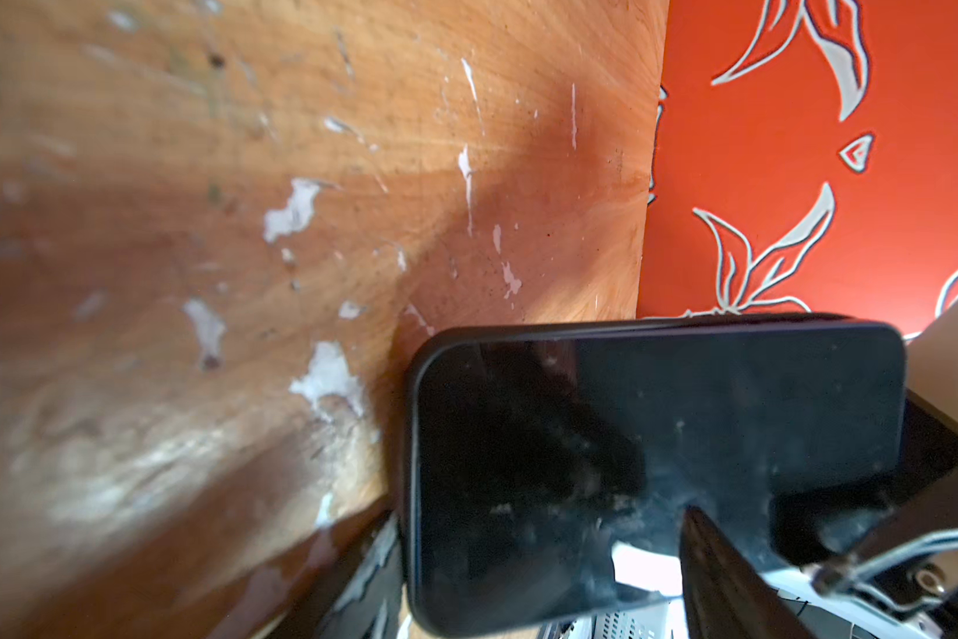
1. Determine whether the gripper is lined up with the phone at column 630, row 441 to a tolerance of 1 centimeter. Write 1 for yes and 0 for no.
0
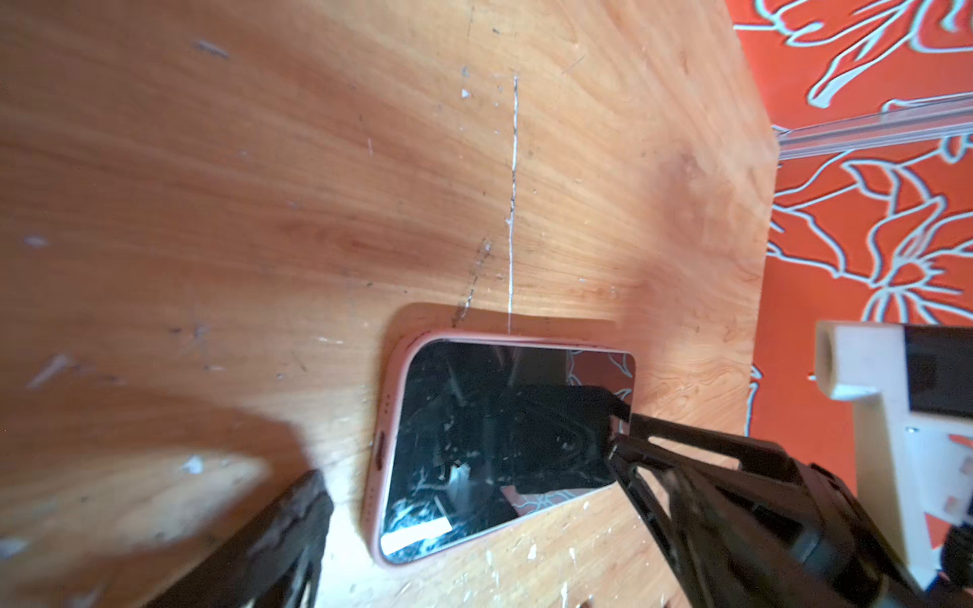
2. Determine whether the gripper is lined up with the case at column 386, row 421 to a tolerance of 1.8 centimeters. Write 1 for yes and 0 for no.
0
